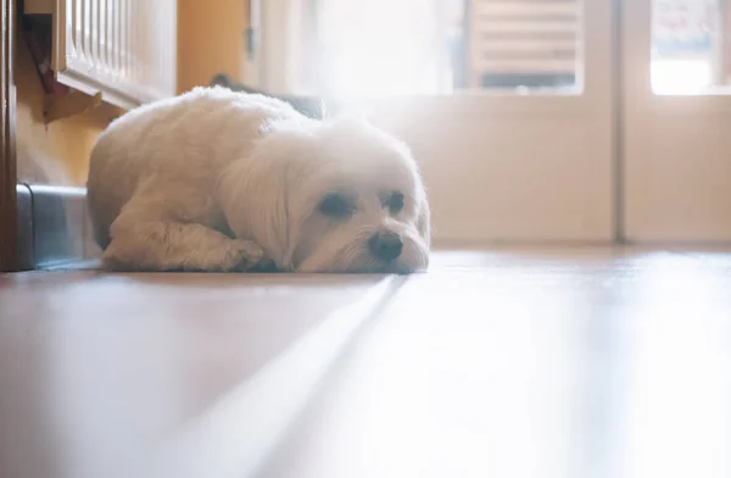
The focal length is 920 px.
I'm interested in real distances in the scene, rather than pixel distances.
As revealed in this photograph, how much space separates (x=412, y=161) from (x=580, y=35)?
6.26ft

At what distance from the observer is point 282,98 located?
8.97ft

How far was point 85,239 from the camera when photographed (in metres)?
2.11

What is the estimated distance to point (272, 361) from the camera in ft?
2.13

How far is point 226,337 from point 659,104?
9.51 feet

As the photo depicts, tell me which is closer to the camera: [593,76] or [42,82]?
[42,82]

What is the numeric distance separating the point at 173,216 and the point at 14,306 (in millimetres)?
646

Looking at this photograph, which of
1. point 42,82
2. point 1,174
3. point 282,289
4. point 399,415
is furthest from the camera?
point 42,82

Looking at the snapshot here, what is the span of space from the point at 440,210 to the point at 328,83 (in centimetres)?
63

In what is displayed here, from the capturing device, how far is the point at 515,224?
11.1 ft

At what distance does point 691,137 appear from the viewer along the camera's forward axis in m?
3.38

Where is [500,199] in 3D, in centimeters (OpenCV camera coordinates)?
(50, -15, 340)

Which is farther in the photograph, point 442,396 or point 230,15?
point 230,15

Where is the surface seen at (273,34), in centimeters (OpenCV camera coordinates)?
(-33, -74, 330)

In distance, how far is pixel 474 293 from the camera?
1221mm

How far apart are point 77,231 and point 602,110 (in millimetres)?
2053

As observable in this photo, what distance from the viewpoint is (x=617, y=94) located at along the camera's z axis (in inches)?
133

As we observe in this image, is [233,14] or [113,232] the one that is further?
[233,14]

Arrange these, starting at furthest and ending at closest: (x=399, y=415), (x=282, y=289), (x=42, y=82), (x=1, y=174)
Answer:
(x=42, y=82) > (x=1, y=174) > (x=282, y=289) > (x=399, y=415)

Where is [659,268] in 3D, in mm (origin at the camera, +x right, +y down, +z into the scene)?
(574, 58, 1790)

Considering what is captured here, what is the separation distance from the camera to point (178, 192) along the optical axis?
1.68 meters

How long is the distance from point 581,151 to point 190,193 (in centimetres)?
205

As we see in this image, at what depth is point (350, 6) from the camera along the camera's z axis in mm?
3461
